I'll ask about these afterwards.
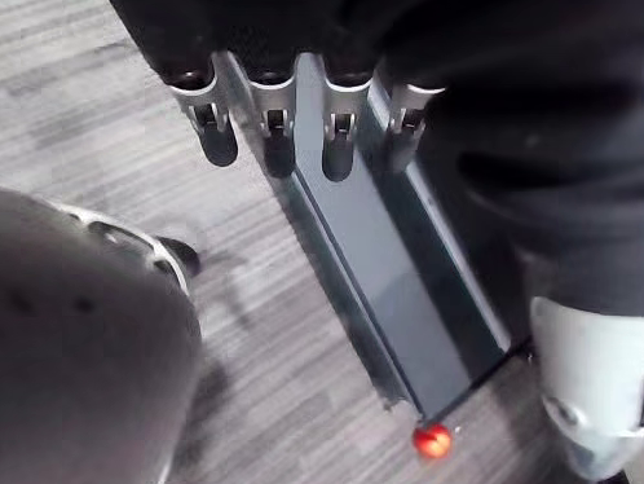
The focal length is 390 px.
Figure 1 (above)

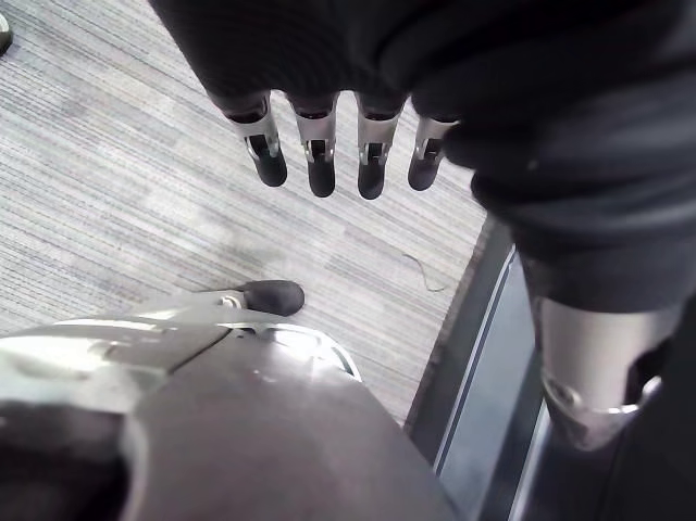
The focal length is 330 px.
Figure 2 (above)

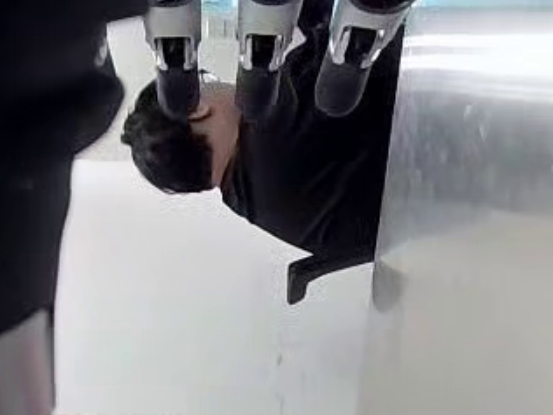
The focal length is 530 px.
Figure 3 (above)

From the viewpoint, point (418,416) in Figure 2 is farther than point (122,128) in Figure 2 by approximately 10.5 centimeters.
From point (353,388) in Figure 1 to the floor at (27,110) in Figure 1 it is 60.7 centimeters.
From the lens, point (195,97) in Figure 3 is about 19.9 centimeters away.
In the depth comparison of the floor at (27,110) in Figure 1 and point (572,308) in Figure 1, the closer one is point (572,308) in Figure 1.
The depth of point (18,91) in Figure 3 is 4.7 centimeters.
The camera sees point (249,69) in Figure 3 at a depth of 20.1 centimeters.
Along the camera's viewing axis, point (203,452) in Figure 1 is 55.1 centimeters out.
